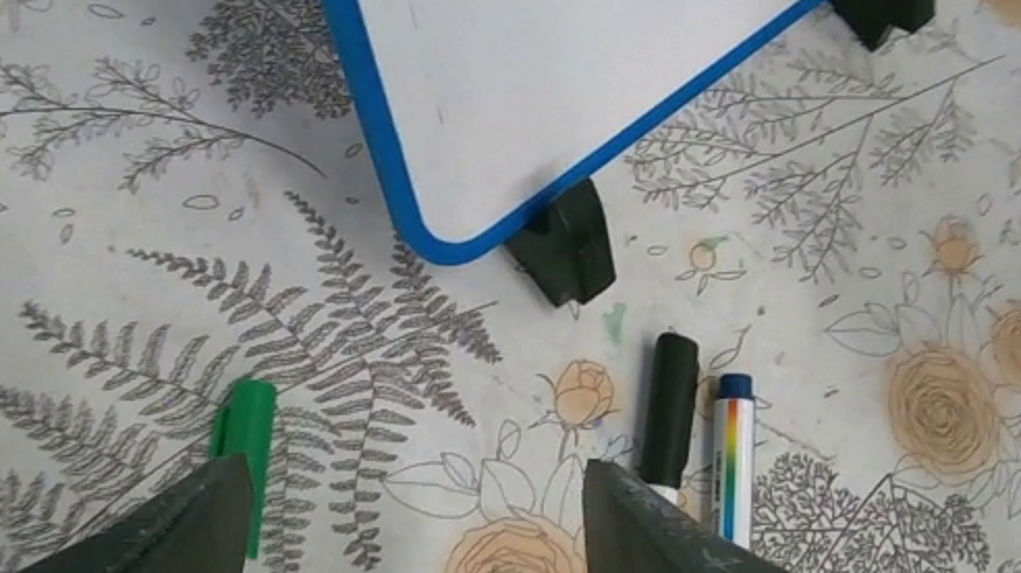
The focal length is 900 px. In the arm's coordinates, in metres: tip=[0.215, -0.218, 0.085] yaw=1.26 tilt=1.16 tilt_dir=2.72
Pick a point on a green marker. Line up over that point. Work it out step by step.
Green marker: pixel (247, 416)
Going straight down, the gripper lands at: (344, 525)
Error right in the image ≈ -0.025 m
Error up in the image ≈ 0.026 m
Image right, in the arm's axes = (cos(yaw), sin(yaw)) = (cos(1.26), sin(1.26)) = (0.306, 0.952)
Image up, in the arm's axes = (-sin(yaw), cos(yaw)) = (-0.952, 0.306)
Move = error right · image right + error up · image up = -0.025 · (0.306, 0.952) + 0.026 · (-0.952, 0.306) = (-0.032, -0.016) m
New position = tip + move = (0.215, -0.218) + (-0.032, -0.016) = (0.183, -0.234) m
Distance to move = √((-0.032)² + (-0.016)²) = 0.036 m
Lined up before the move (within 0.02 m)? 0.036 ≥ 0.02, so no
